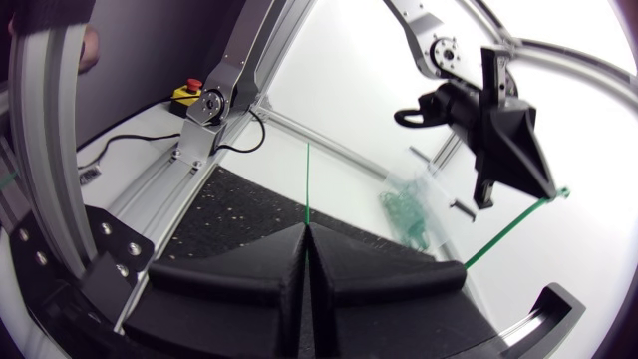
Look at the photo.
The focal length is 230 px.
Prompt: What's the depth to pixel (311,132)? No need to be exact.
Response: 75 centimetres

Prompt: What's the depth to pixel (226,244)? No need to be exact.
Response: 27 centimetres

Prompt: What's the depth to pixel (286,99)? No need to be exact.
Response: 72 centimetres

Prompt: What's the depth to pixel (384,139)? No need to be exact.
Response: 79 centimetres

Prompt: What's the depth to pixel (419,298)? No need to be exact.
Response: 4 centimetres

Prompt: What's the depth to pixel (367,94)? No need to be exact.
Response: 71 centimetres

